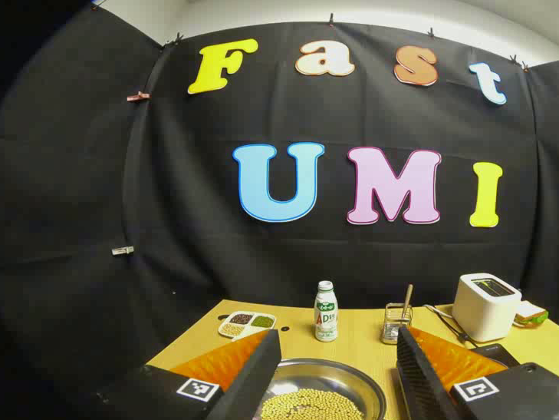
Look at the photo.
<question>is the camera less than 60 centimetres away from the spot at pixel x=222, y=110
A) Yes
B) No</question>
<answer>B)</answer>
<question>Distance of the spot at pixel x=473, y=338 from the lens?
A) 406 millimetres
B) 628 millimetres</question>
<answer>A)</answer>
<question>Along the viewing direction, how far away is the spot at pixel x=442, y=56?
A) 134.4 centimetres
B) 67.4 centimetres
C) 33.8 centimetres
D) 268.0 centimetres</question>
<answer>B)</answer>
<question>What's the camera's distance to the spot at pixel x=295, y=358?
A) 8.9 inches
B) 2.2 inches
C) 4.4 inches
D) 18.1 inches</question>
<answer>D)</answer>
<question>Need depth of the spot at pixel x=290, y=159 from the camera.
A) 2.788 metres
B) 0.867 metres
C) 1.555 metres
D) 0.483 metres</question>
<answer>B)</answer>
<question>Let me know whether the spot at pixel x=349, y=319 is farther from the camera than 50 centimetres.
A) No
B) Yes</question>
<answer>B)</answer>
